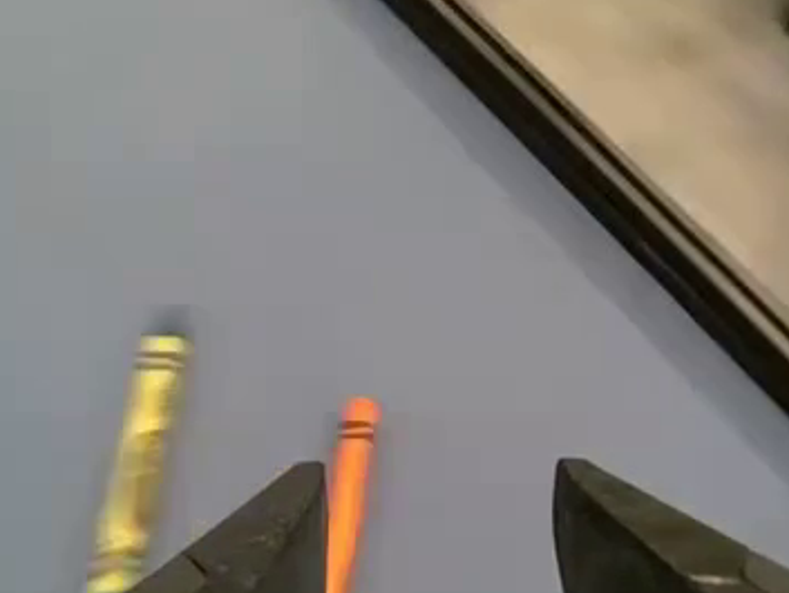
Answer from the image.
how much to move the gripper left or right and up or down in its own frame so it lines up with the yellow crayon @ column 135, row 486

7.7 centimetres to the left and 4.2 centimetres down.

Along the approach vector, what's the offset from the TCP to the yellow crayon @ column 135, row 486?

8.3 centimetres.

